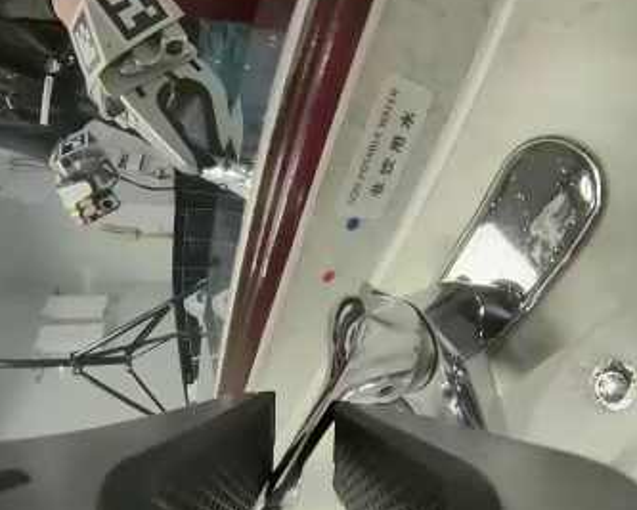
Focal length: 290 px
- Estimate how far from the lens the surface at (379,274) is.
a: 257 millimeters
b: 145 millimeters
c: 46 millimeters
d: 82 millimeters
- a
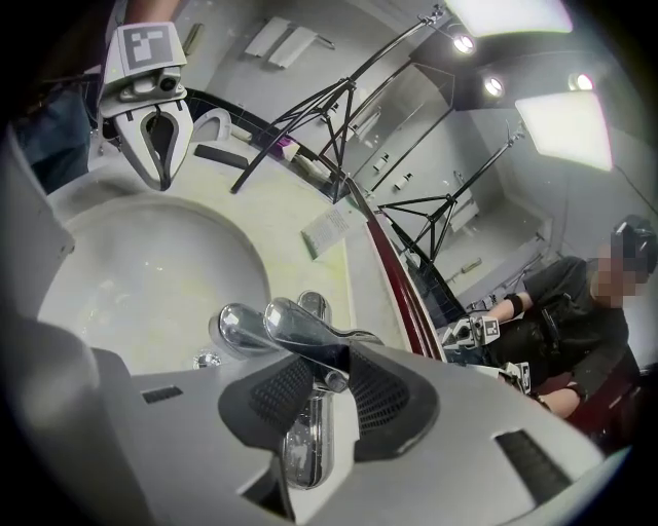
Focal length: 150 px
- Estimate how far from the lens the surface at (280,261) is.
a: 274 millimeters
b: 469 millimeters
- a
